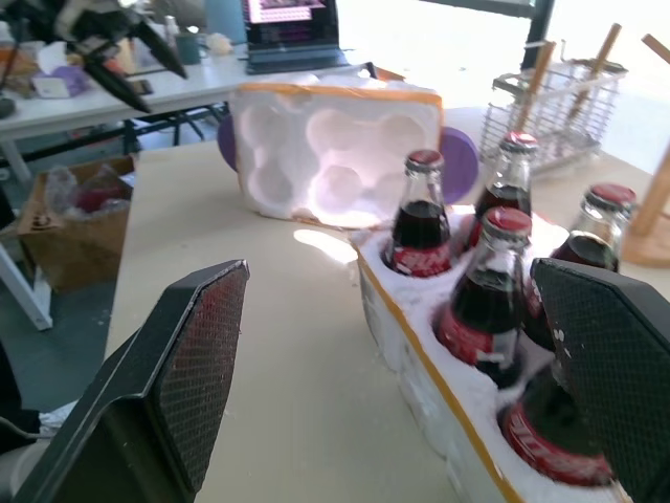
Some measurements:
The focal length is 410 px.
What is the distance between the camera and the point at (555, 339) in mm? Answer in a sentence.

Its depth is about 92 millimetres.

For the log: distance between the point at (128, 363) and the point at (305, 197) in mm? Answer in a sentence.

I'd say 484 millimetres.

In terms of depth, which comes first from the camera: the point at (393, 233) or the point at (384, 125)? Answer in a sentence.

Pretty sure it's the point at (393, 233).

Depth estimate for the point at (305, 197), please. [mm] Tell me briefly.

Maybe 537 millimetres.

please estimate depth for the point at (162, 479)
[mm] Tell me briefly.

Maybe 63 millimetres.

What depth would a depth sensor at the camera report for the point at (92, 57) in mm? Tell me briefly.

413 millimetres from the camera.

